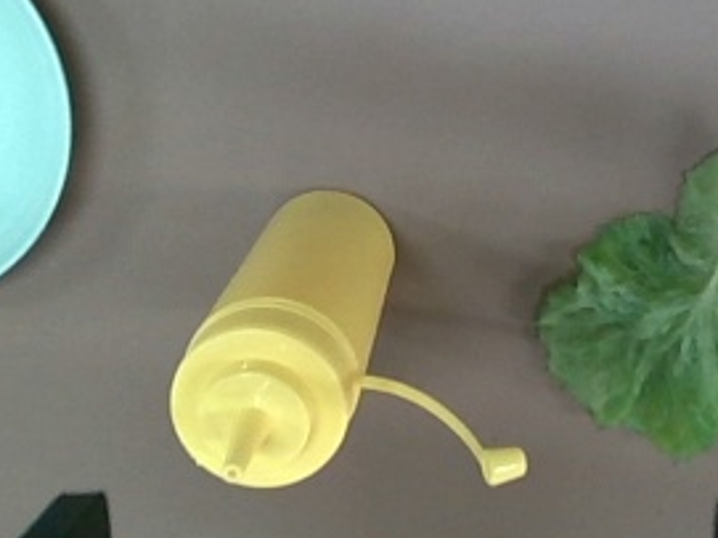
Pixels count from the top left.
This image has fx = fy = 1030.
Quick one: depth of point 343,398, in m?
0.363
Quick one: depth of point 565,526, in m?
0.552
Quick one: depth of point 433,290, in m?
0.517
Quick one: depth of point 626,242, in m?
0.489
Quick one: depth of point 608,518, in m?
0.546
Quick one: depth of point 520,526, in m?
0.556
